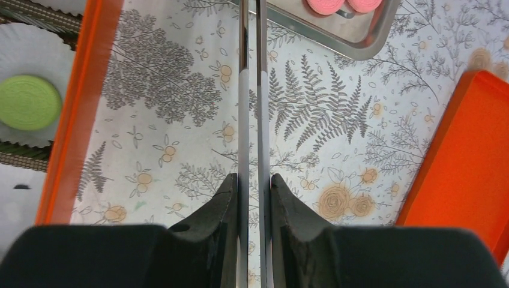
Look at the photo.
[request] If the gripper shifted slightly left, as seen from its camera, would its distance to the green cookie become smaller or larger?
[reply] Smaller.
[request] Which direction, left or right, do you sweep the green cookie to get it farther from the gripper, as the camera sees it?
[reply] Left.
